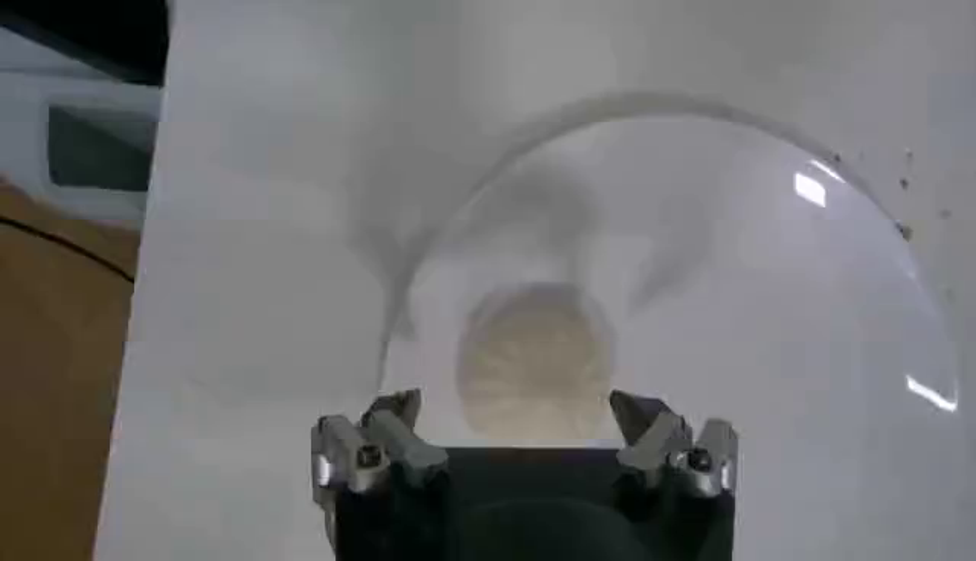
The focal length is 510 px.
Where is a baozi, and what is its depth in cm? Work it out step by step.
Position in the image: (537, 365)
Edge pixels: (459, 361), (607, 361)
Span in pixels = 607 - 459 = 148 px
Real span ≈ 8.4 cm
Distance from the camera = focal length × real span / span in pixels = 510 × 8.4 / 148 = 28.9 cm
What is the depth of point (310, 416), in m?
0.281
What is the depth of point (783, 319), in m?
0.298
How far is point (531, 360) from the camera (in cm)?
28.3
